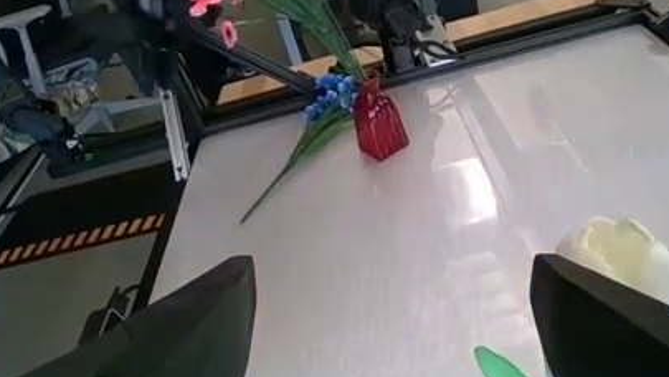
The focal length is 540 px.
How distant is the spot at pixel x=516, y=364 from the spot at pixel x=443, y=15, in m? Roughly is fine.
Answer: 2.51 metres
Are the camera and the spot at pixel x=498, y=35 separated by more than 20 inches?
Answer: yes
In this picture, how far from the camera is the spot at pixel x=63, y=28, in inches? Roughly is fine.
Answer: 107 inches
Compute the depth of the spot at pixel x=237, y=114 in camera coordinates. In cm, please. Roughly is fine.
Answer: 91 centimetres
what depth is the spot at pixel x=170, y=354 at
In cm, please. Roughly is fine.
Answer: 7 centimetres
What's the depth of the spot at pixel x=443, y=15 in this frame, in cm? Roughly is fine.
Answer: 270 centimetres
